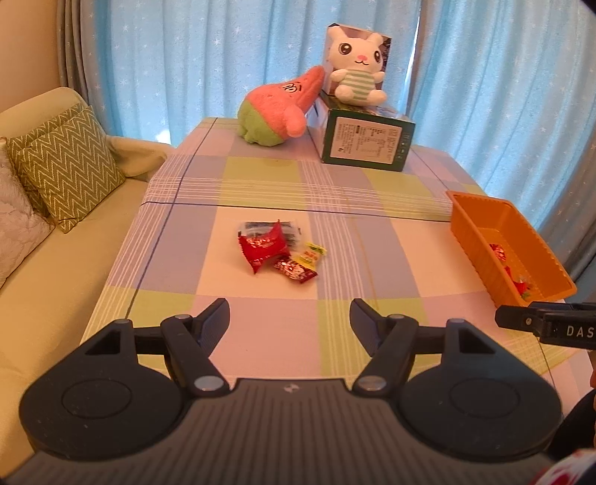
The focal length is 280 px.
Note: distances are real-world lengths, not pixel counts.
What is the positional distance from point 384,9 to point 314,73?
34.5 cm

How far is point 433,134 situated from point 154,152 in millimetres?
1038

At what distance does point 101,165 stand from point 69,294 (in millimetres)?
532

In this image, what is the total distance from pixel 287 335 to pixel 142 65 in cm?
118.3

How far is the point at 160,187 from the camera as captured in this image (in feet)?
1.493

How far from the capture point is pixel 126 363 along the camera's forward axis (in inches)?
2.37

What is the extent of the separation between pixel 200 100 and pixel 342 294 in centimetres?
92.6

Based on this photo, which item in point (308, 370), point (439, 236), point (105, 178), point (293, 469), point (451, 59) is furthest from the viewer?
point (105, 178)

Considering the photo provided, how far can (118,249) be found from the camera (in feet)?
2.466

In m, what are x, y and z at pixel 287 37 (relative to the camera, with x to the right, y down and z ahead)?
(-0.013, -0.647, 0.745)

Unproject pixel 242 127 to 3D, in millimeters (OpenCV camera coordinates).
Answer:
(-116, -259, 625)

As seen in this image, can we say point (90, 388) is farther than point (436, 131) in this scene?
No

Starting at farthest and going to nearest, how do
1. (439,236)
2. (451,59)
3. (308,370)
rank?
1. (451,59)
2. (439,236)
3. (308,370)

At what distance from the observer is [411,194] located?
21.55 inches

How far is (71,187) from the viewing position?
0.765 metres

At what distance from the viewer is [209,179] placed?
19.28 inches

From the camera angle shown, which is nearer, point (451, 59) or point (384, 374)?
point (384, 374)

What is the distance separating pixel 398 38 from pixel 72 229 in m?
1.228

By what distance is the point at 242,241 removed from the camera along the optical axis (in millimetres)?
330

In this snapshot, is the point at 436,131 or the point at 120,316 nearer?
the point at 120,316

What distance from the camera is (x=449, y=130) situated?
0.798 m

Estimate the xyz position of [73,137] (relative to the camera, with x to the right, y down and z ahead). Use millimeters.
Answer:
(-800, -361, 747)

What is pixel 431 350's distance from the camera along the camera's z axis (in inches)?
3.31
